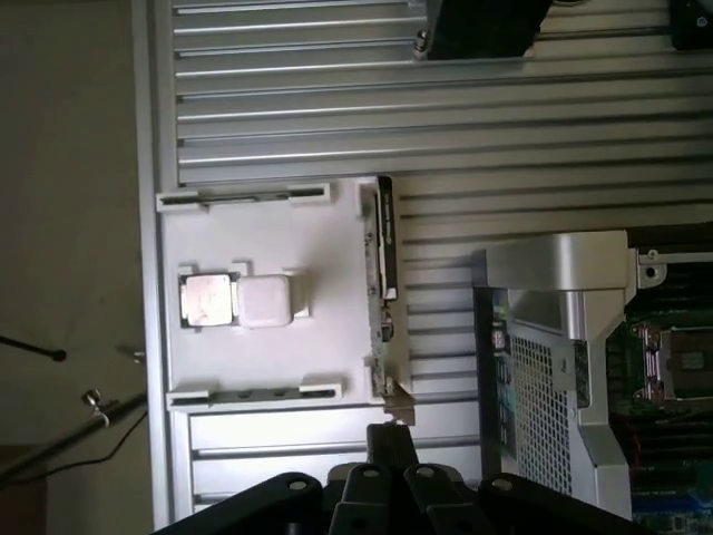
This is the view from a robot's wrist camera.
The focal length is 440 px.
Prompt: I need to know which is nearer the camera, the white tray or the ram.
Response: the ram

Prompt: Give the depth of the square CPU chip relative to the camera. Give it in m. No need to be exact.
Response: 0.37 meters

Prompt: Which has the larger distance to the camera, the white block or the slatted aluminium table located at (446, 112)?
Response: the slatted aluminium table

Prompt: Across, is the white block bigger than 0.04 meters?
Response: no

